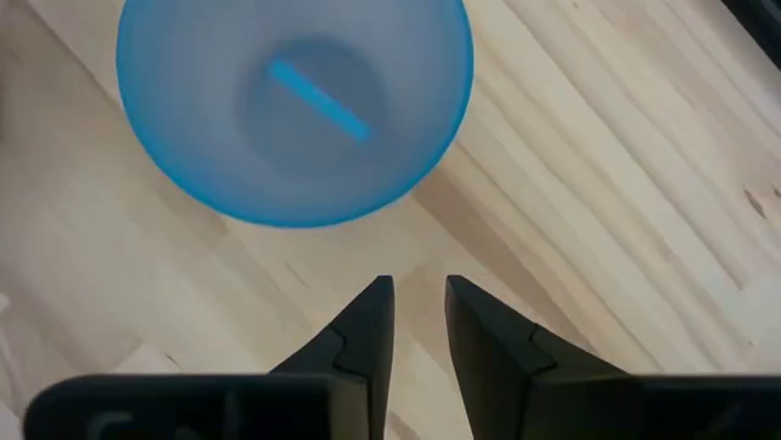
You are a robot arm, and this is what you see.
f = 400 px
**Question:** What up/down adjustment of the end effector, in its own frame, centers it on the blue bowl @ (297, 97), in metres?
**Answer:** It's 0.04 m up in the gripper's frame.

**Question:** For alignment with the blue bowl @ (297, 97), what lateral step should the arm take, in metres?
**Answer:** Approximately 0.07 m to the left.

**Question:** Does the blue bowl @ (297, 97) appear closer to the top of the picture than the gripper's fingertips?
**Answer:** Yes.

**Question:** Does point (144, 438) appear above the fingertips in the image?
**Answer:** No.

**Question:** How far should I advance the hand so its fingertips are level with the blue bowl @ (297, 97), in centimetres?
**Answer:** Approx. 17 cm.

